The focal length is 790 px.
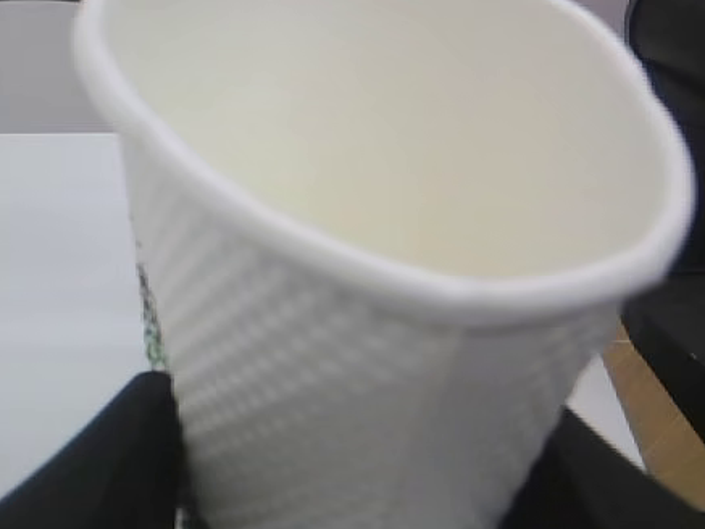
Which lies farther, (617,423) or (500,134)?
(617,423)

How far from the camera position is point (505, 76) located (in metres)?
0.11

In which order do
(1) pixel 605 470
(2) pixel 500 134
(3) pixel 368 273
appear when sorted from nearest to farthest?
(3) pixel 368 273 < (1) pixel 605 470 < (2) pixel 500 134

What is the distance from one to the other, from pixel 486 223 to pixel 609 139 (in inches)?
1.13

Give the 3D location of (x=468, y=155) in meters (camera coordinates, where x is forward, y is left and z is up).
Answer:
(0.122, -0.018, 0.017)

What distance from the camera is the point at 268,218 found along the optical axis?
0.225 feet

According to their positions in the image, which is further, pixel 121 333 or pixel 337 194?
pixel 121 333

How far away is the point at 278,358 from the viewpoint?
7.7 centimetres

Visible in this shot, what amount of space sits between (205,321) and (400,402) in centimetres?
2.2

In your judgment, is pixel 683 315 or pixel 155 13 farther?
pixel 683 315

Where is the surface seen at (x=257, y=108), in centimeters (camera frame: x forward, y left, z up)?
(11.9, 1.5, 2.4)

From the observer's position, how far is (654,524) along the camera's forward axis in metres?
0.08

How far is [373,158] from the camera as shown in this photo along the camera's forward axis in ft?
0.42

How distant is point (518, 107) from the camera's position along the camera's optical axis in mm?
113

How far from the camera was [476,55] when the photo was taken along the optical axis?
0.376 ft

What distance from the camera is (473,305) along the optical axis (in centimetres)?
6.6

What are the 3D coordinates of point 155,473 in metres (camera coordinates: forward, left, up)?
(0.103, 0.025, -0.027)

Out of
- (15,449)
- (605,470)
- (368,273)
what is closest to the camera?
(368,273)

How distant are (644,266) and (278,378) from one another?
36mm

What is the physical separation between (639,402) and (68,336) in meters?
0.32

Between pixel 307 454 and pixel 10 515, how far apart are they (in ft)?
0.10

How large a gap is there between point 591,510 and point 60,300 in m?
0.45

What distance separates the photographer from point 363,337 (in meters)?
0.07
